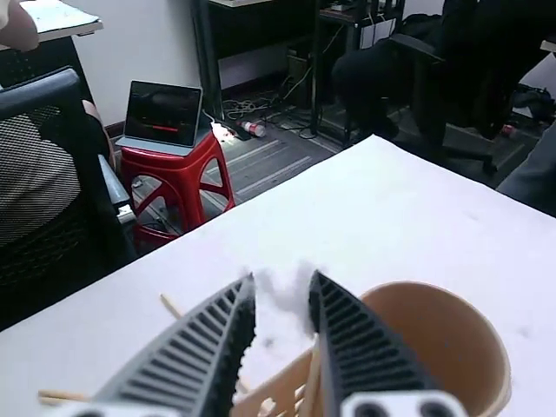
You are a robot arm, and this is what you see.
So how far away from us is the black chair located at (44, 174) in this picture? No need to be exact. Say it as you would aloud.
fifty-six centimetres
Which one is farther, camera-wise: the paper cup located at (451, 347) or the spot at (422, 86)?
the spot at (422, 86)
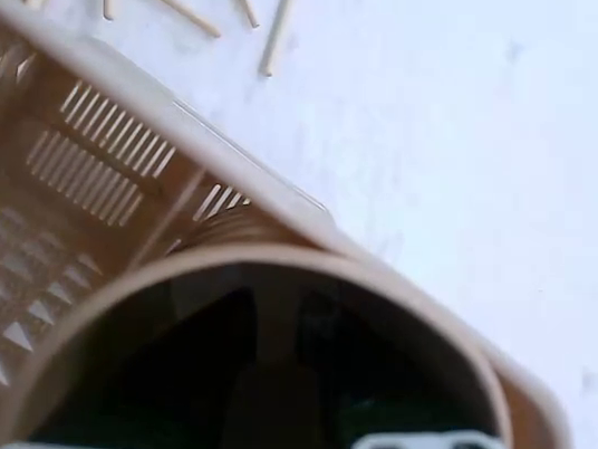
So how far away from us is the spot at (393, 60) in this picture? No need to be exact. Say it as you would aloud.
twenty-six centimetres
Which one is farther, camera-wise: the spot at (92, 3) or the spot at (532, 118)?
the spot at (532, 118)
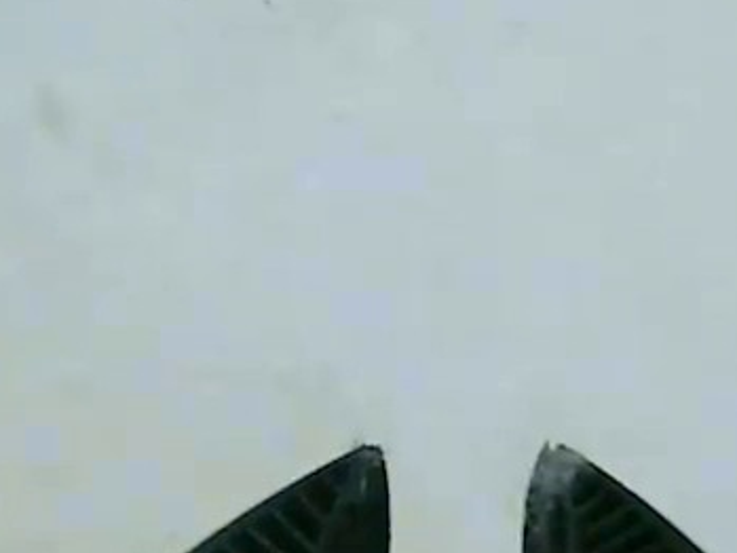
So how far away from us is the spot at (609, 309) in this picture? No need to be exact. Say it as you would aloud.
twenty-eight centimetres
